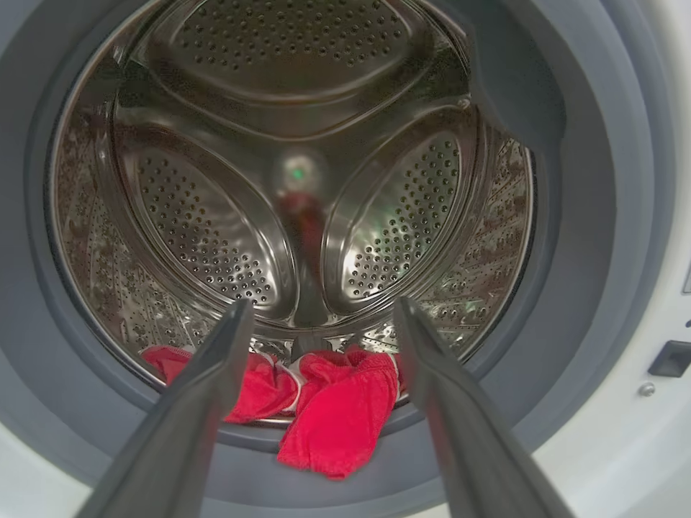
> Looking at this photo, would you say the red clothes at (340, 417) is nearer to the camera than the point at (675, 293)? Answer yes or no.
No
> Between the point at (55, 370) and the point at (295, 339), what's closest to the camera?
The point at (55, 370)
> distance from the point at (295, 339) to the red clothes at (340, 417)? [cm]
6.6 cm
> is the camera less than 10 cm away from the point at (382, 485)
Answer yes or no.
No
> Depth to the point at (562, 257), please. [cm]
18.5 cm
